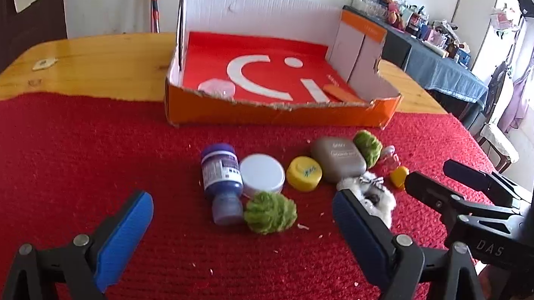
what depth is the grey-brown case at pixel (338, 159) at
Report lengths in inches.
Its depth is about 7.5 inches.
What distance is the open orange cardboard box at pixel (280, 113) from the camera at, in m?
Maybe 0.214 metres.
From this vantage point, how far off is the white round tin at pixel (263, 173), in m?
I'd estimate 0.178 metres.
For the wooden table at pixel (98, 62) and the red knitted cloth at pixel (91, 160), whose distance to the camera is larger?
The wooden table is the farther one.
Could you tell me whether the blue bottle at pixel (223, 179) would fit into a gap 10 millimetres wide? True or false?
false
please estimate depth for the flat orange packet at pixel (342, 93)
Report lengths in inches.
About 11.7 inches from the camera.
